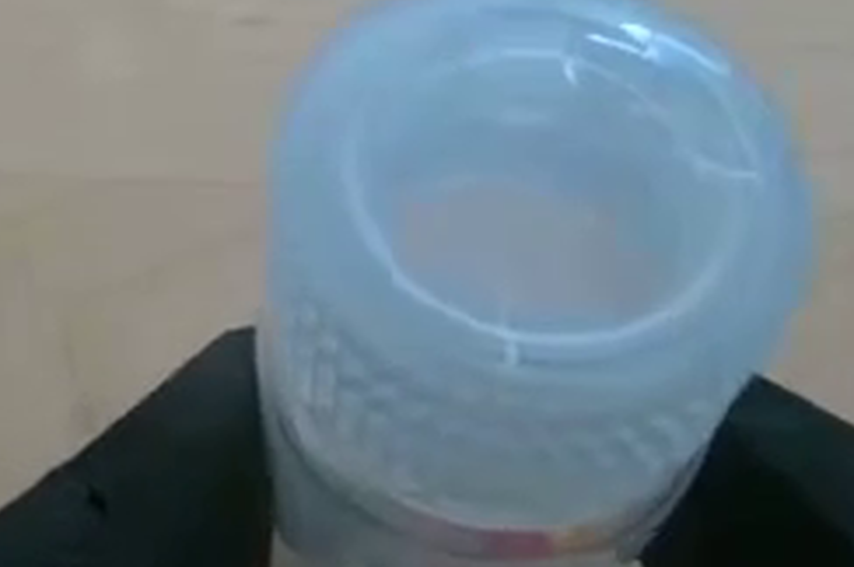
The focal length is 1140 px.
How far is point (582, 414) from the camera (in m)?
0.072
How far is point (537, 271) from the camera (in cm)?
7.5
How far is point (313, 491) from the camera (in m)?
0.084
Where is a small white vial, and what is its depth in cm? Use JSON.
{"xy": [530, 313], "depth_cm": 7.3}
